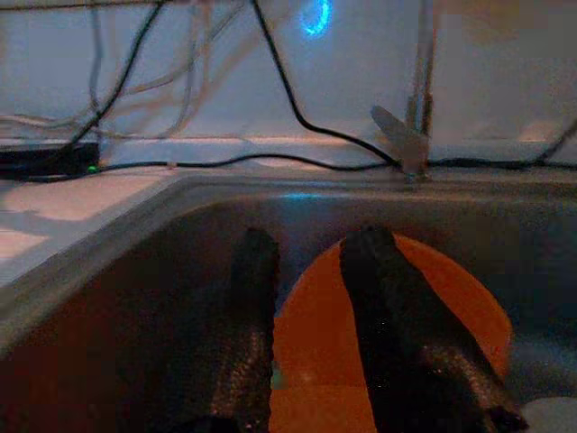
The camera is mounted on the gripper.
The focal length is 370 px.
The distance from the camera to the spot at (380,34) minus the distance to the orange disc at (471,305) comes out to 0.101 meters.
distance from the spot at (380,34) to the orange disc at (471,305) is roughly 0.301 meters
The depth of the spot at (437,341) is 0.061 meters.
Going straight from the spot at (381,178) to the spot at (50,170) covers 0.411 meters.
From where the picture was taken, the spot at (287,166) is about 0.454 meters away.
Seen from the camera, the spot at (533,106) lies at a depth of 0.412 meters.
Seen from the camera, the spot at (381,178) lies at a depth of 0.404 meters.
